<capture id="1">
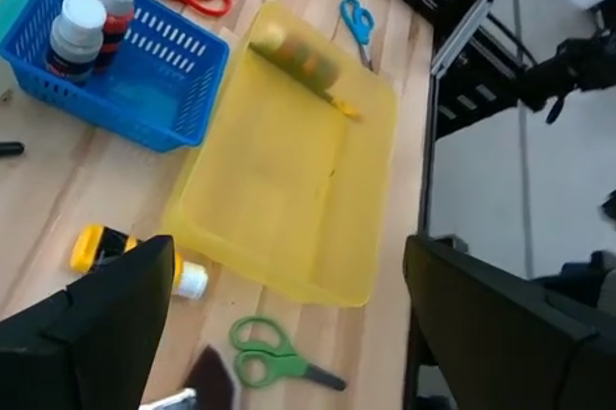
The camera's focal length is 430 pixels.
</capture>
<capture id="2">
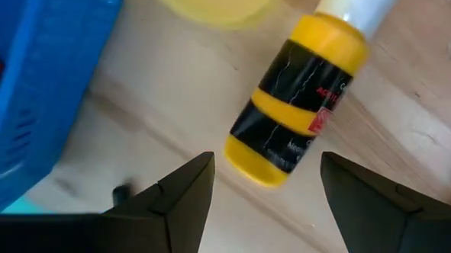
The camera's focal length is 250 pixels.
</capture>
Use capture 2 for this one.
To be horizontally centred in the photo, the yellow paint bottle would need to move left.
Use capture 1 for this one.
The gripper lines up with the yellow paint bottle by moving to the left.
